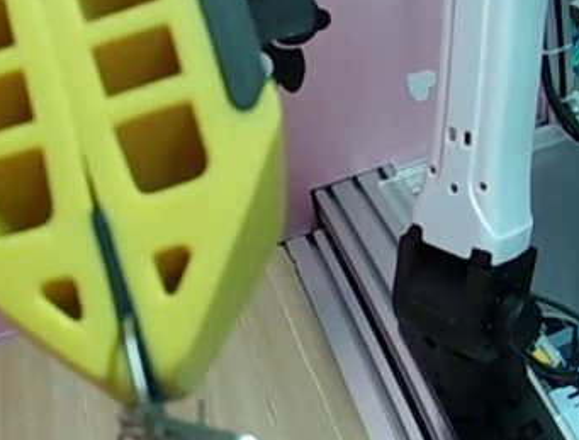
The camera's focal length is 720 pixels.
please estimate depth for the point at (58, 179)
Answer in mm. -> 86
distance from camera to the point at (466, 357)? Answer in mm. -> 439
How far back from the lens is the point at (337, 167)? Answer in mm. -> 753
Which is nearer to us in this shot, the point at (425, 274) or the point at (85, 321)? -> point at (85, 321)
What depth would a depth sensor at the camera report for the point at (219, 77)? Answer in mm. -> 90
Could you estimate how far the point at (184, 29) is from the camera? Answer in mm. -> 90
